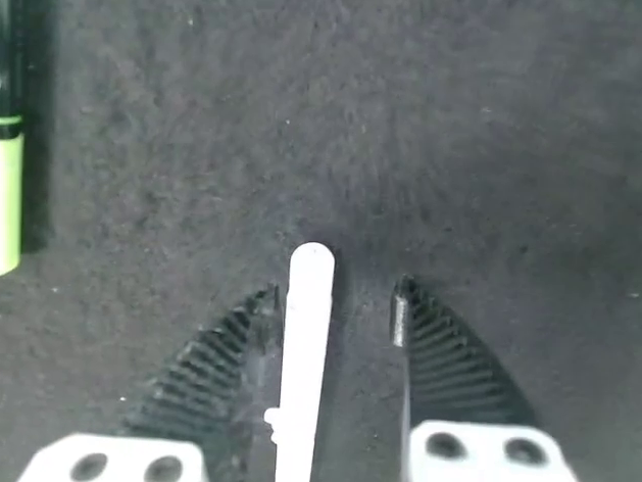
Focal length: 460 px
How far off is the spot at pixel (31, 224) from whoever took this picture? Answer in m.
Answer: 0.13 metres
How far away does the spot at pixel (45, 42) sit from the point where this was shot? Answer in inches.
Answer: 4 inches
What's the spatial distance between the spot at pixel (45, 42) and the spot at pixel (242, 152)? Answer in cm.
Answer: 5 centimetres
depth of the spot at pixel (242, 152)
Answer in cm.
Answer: 11 centimetres
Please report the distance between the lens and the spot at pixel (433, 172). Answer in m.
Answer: 0.11 metres
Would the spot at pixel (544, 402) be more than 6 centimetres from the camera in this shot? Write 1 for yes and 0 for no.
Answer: 1
